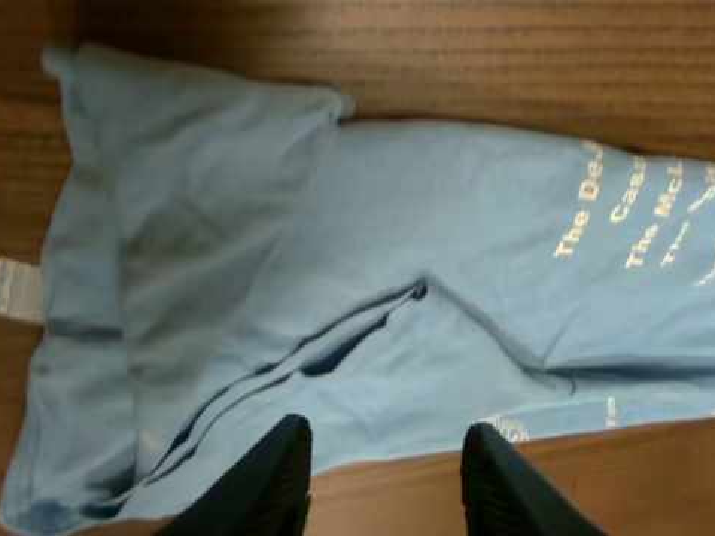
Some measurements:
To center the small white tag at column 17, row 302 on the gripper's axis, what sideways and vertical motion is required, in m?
Left: 0.147 m / down: 0.023 m
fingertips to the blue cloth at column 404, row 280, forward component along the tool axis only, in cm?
Around 11.0 cm
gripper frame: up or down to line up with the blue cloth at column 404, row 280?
Down
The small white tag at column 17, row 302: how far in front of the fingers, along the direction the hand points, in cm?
Around 9.3 cm
